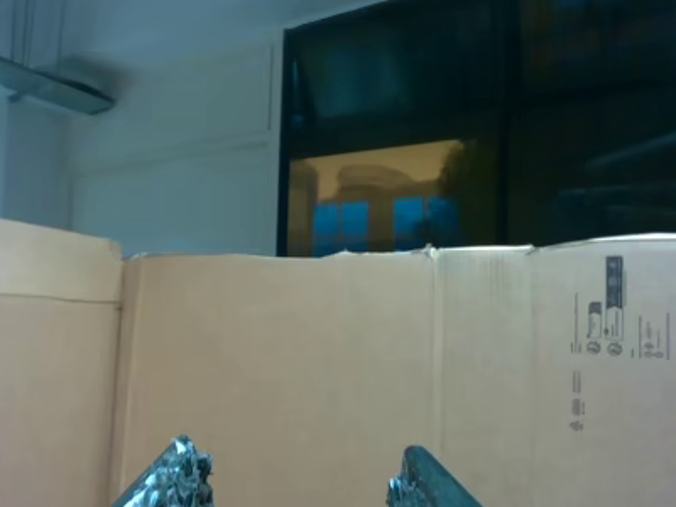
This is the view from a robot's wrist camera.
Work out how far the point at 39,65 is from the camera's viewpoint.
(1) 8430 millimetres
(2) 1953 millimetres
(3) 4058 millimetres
(3)
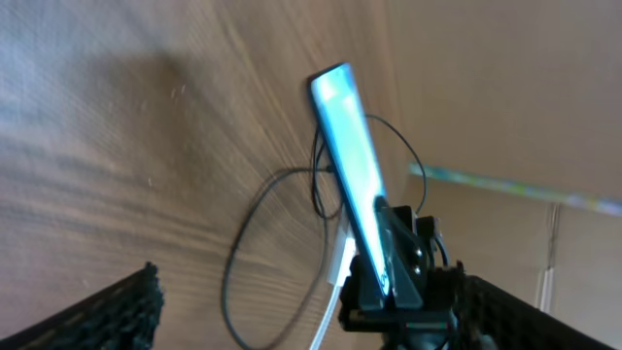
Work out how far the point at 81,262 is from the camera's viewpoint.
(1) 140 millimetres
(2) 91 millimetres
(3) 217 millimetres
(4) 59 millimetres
(3)
